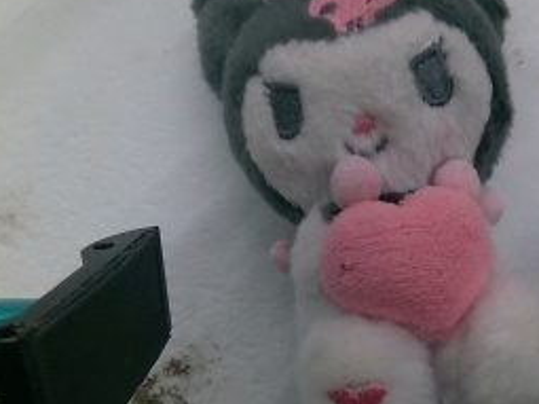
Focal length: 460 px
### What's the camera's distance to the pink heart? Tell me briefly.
74 mm from the camera.

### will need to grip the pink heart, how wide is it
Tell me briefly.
27 mm wide.

